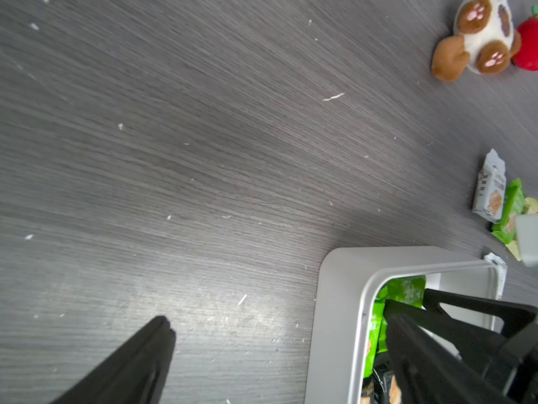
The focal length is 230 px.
How far away along the pointing direction is the plush toy at [483, 45] from the gripper fingertips? Use a full sentence.
Answer: The plush toy at [483, 45] lies ahead of the gripper tips, along the gripper axis, by 22 cm.
How far must the end effector move forward until its tips are level with the green cookie packet at [504, 230]? Use a full sentence.
Answer: In the pointing direction, the distance still to close between the jaws and the green cookie packet at [504, 230] is 21 cm.
Determine the vertical component, in the gripper camera image, of the plush toy at [483, 45]'s offset from the gripper's pointing line. Use a full sentence.
Answer: In the wrist view, the vertical jog that puts the tool tip in line with the plush toy at [483, 45] is 12 cm up.
